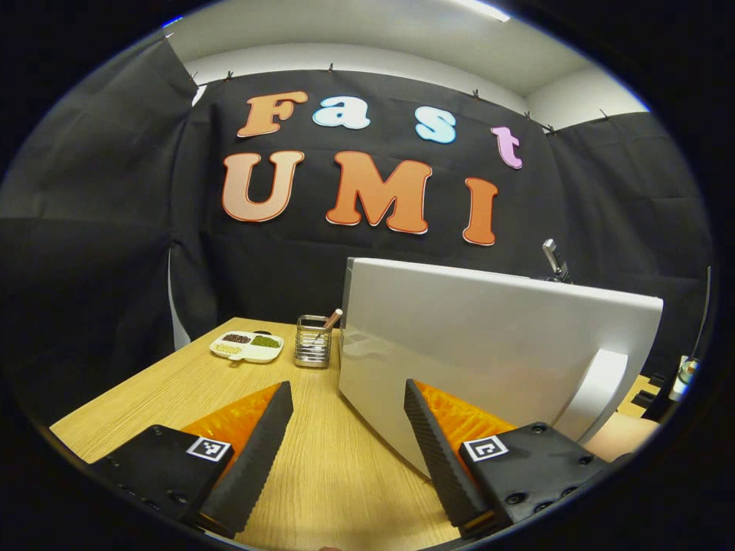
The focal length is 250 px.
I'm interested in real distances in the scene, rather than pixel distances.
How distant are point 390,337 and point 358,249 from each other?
62.0cm

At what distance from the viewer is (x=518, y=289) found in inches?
5.78

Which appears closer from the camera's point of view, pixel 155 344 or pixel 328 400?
pixel 328 400

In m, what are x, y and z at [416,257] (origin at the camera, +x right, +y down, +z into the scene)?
(0.185, -0.076, 0.899)

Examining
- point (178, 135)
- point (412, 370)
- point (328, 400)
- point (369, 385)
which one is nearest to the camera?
point (412, 370)

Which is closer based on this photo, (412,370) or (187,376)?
(412,370)

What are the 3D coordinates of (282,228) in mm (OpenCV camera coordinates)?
(-293, -189, 806)

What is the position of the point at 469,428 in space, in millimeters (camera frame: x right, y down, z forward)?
(51, 80, 87)

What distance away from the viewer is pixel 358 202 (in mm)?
839

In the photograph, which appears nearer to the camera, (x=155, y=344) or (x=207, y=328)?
(x=155, y=344)

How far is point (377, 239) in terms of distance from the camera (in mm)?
867

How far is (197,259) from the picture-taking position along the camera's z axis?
77.3 centimetres

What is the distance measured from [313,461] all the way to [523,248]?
116.7cm

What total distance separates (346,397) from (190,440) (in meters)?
0.36

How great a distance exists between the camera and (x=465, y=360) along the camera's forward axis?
0.18 m

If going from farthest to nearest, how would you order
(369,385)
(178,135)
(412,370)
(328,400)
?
(178,135) > (328,400) > (369,385) > (412,370)

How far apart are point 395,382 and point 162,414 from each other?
0.32m

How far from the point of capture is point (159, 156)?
56.3 cm

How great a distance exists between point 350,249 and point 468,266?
1.587 feet

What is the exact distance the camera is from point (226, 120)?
0.71 m

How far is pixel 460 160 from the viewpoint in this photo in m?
0.90

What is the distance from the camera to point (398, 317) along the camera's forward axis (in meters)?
0.26

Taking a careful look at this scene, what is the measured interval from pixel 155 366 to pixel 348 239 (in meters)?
0.72
